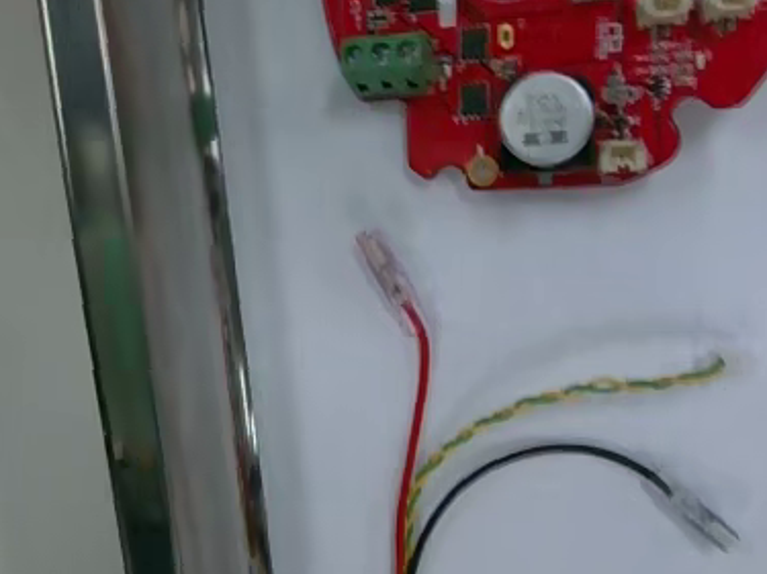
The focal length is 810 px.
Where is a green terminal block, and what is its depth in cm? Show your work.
Location: (373, 68)
Edge pixels: (343, 69), (435, 62)
Span in pixels = √((435 − 343)² + (69 − 62)²) = 92 px
Real span ≈ 1.8 cm
Distance from the camera = focal length × real span / span in pixels = 810 × 1.8 / 92 = 15.8 cm
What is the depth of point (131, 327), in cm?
15.1
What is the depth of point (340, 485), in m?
0.18
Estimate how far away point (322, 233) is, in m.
0.17
